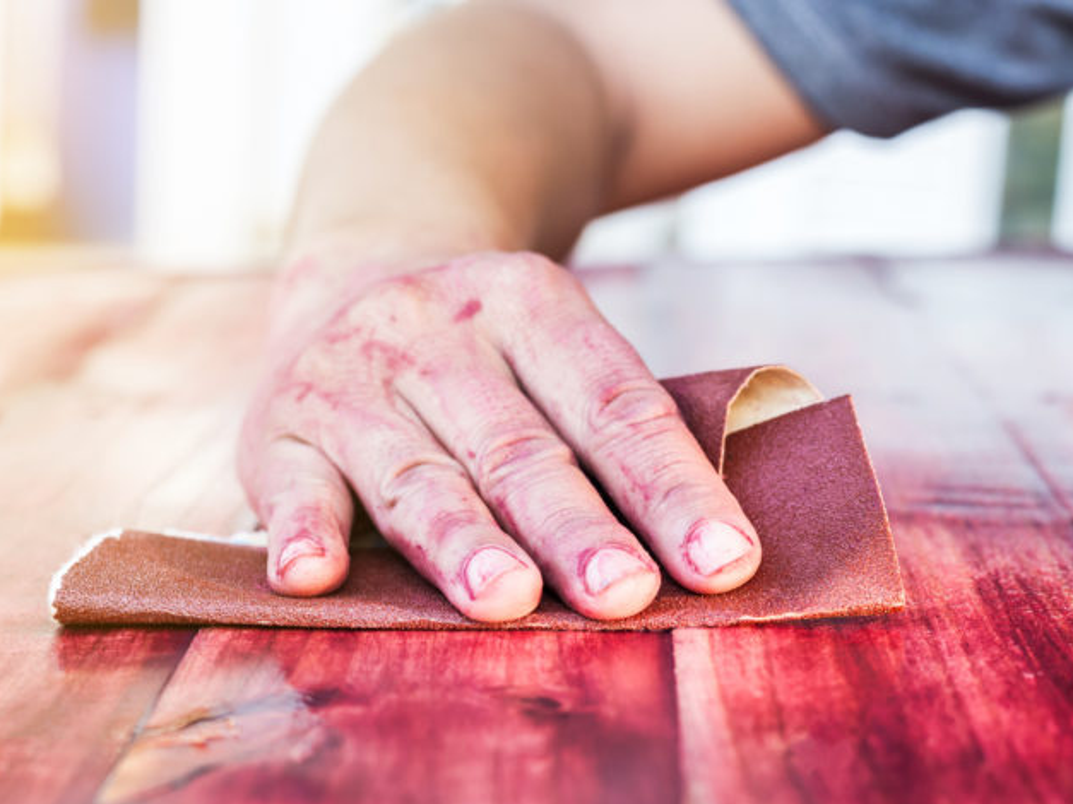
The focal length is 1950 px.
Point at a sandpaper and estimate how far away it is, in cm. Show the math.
Location: (385, 592)
Edges: (57, 613), (878, 496)
Apparent span = √((878 - 57)² + (613 - 496)²) = 829 px
True span ≈ 19.0 cm
Depth = focal length × true span / apparent span = 1950 × 19.0 / 829 = 44.7 cm
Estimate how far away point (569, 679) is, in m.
0.40
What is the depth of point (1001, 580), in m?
0.45
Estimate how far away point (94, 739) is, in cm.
38.1
